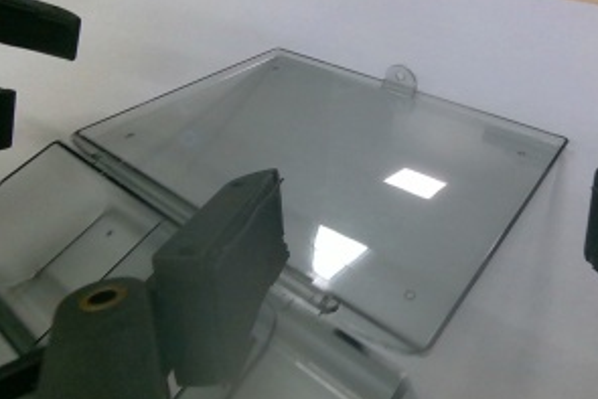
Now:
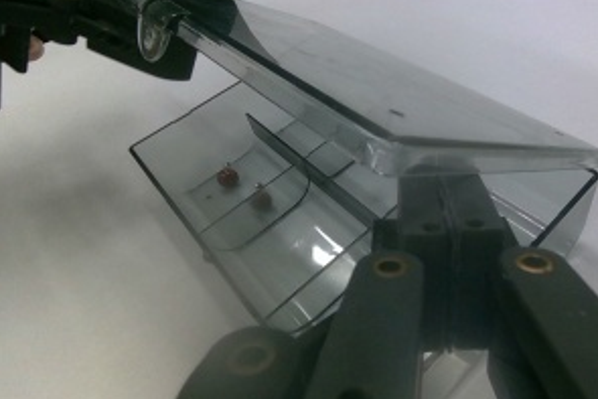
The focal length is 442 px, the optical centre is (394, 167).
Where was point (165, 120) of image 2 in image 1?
out of view
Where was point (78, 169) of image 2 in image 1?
out of view
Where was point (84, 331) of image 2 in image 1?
out of view
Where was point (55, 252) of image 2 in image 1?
out of view
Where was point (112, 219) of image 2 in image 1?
out of view
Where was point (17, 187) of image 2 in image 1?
out of view
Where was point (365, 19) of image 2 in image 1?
[169, 74]
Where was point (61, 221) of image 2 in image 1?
out of view
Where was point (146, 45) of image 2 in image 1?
moved
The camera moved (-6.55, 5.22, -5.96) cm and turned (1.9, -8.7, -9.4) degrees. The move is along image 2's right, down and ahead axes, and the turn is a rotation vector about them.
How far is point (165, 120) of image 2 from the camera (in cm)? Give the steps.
In image 1: out of view, so can't triangulate
Estimated depth ≈ 30.8 cm
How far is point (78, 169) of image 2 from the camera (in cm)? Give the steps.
In image 1: out of view, so can't triangulate
Estimated depth ≈ 28.6 cm
